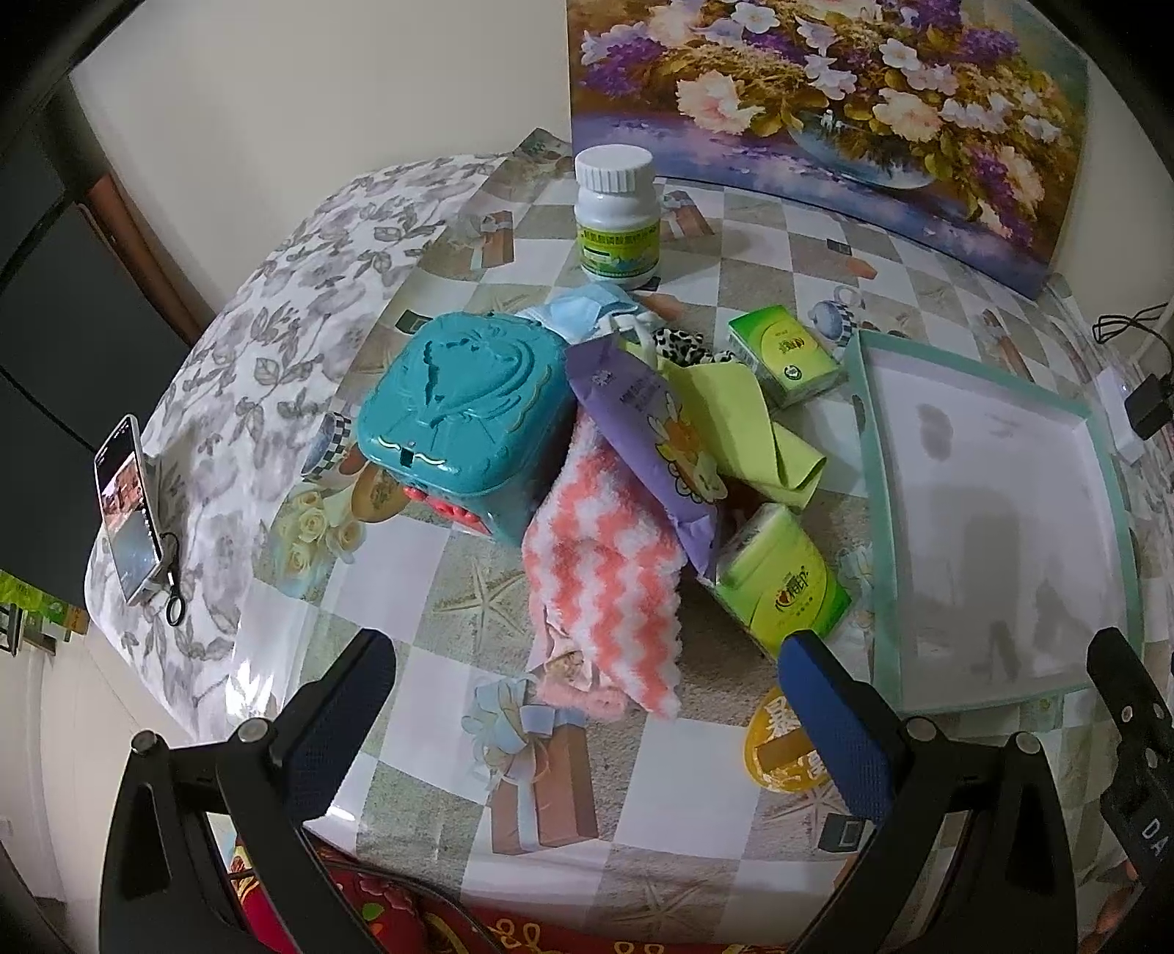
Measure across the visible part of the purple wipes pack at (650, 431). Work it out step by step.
Physical size ~ 8.4 cm
Endpoints: (588, 342), (719, 529)
Apparent size = sqrt((719 - 588)**2 + (529 - 342)**2) = 228 px
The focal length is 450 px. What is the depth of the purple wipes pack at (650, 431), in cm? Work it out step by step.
Depth = focal length * physical size / apparent size = 450 * 8.4 / 228 = 16.6 cm
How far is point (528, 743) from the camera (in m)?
0.19
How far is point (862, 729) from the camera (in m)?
0.06
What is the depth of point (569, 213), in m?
0.36
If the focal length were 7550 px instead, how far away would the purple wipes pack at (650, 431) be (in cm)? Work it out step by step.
Depth = focal length * physical size / apparent size = 7550 * 8.4 / 228 = 278.2 cm
